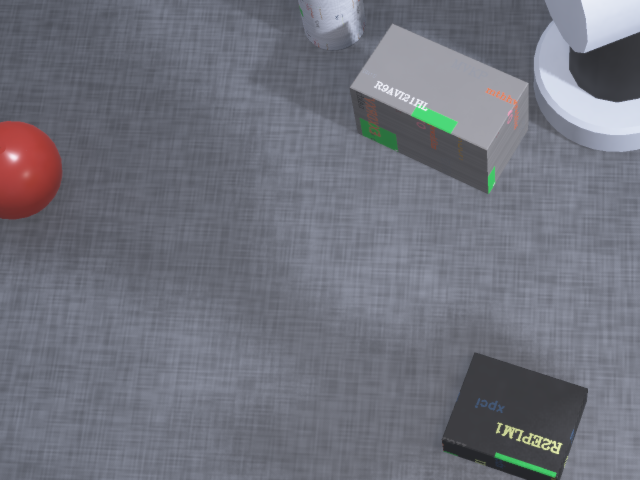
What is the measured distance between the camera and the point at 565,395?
114.5cm

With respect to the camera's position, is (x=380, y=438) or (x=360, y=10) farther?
(x=360, y=10)

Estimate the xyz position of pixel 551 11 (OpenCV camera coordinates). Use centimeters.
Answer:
(17.4, -17.2, 117.9)

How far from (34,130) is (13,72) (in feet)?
0.400

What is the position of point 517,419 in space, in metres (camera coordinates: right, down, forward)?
(0.144, 0.130, 1.141)

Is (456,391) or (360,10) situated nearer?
(456,391)

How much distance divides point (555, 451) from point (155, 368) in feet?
1.039

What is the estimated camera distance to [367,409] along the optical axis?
46.78 inches

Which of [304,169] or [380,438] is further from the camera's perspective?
[304,169]

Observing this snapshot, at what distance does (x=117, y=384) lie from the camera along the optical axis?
1.221 meters

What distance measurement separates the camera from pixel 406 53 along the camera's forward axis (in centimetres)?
123.8

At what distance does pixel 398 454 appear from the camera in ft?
3.838

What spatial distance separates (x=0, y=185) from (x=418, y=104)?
33.5cm

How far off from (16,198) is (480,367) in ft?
1.279

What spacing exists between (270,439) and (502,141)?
0.958 ft

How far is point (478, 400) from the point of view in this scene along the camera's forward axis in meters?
1.151

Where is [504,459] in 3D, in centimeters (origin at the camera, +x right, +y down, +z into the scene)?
(13.3, 15.8, 112.9)

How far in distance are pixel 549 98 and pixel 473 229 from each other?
0.121m

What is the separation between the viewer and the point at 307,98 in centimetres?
131.6

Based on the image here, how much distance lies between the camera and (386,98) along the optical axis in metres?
1.222

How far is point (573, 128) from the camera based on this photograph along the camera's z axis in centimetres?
124.7
